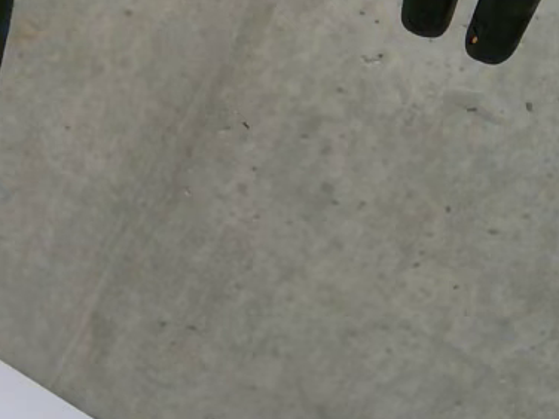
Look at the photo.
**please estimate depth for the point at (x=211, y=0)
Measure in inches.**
About 29 in.

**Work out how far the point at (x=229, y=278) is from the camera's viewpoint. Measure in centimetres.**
About 73 cm.

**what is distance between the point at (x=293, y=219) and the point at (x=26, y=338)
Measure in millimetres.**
About 390 mm.

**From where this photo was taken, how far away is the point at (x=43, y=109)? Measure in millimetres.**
About 764 mm.

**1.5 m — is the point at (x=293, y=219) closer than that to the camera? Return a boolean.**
True

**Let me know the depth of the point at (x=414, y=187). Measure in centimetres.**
About 71 cm.

